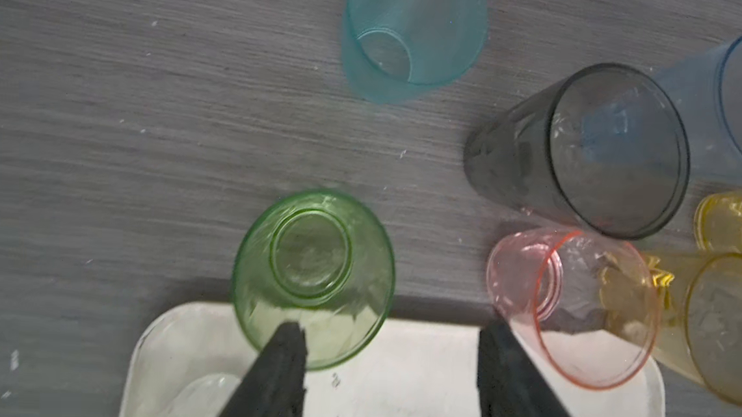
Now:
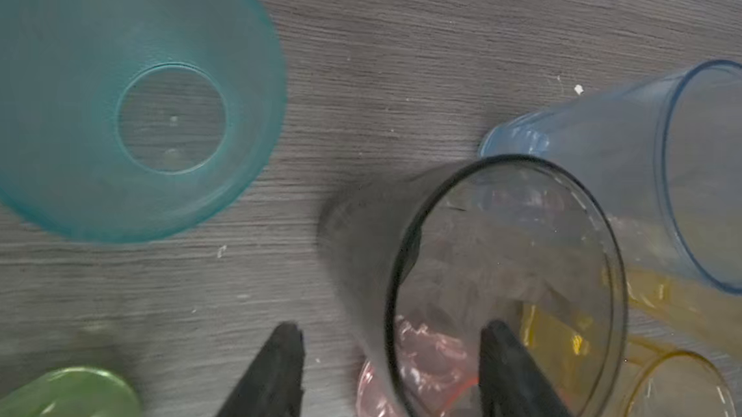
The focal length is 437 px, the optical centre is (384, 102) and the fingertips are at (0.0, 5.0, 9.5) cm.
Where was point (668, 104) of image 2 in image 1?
[722, 57]
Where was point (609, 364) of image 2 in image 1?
[673, 202]
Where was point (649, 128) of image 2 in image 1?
[709, 71]
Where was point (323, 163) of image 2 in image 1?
[470, 107]
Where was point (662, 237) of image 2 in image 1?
[724, 146]
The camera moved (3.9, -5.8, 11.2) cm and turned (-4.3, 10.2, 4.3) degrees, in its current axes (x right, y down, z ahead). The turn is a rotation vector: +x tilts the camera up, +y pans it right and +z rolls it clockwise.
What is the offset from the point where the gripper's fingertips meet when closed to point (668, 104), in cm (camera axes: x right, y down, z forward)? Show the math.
Same point in image 1: (722, 57)
Lens distortion: small
Corrected for the turn = (722, 57) rotated by (4.3, -10.2, -4.3) degrees = (610, 10)
Shift in y = 10 − 104 = -94 px
Pixels from centre = 10 − 102 = -92 px
Depth = (focal length × move down − pixels from centre × move ahead) / shift = (437 × (-5.8) − (-92) × 11.2) / (-94) = (-2534.6 − (-1030.4)) / (-94) = -1504.2 / (-94) = 16.0 cm
Right of the camera = (x − centre x) × depth / focal length = (668 − 384) × 16.0 / 437 = 10.4 cm
Down from the camera = (y − centre y) × depth / focal length = (104 − 102) × 16.0 / 437 = 0.1 cm
Offset = (right, down, depth) − fingertips = (10.4, 0.1, 16.0) − (0.0, 5.0, 9.5) = (10.4, -4.9, 6.5) cm
Is that point where the fingertips would close? no
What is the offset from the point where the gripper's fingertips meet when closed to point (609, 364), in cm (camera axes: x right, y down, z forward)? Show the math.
Same point in image 1: (673, 202)
Lens distortion: small
Corrected for the turn = (673, 202) rotated by (4.3, -10.2, -4.3) degrees = (574, 144)
Shift in y = 144 − 364 = -220 px
Pixels from centre = 144 − 102 = 42 px
Depth = (focal length × move down − pixels from centre × move ahead) / shift = (437 × (-5.8) − 42 × 11.2) / (-220) = (-2534.6 − 470.4) / (-220) = -3005 / (-220) = 13.7 cm
Right of the camera ≈ 7.1 cm
Down from the camera ≈ 7.8 cm
Offset = (right, down, depth) − fingertips = (7.1, 7.8, 13.7) − (0.0, 5.0, 9.5) = (7.1, 2.8, 4.2) cm
Is that point where the fingertips would close? no
